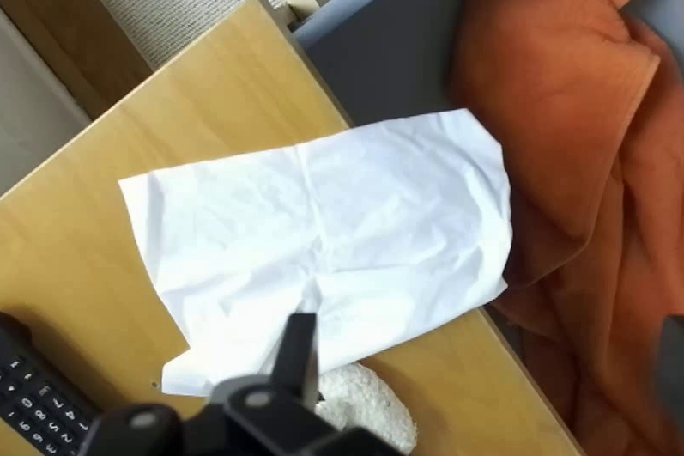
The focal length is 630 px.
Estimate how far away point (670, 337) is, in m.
0.153
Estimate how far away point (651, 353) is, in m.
0.571
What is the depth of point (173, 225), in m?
0.348
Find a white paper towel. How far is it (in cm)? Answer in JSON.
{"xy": [348, 225], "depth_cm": 34.6}
